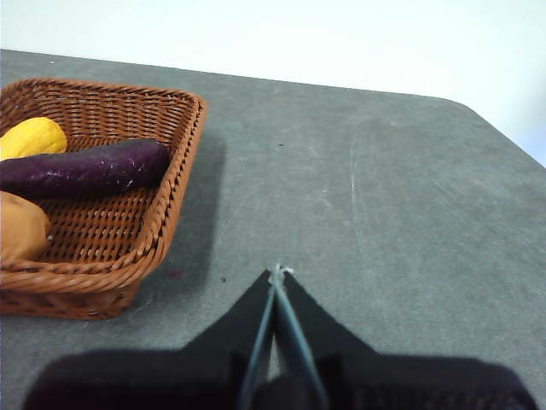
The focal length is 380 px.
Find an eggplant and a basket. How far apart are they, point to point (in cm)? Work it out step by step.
Eggplant: at (114, 168), depth ~ 31.0 cm
Basket: at (111, 241), depth ~ 29.2 cm
Gap in the image plane ~ 5.7 cm
Depth gap = 31.0 - 29.2 = 1.8 cm
Straight-line distance = sqrt(gap in the image plane**2 + depth gap**2) = sqrt(5.7**2 + 1.8**2) = 6.0 cm
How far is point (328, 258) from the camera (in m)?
0.33
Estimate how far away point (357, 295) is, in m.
0.29
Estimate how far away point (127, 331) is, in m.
0.24
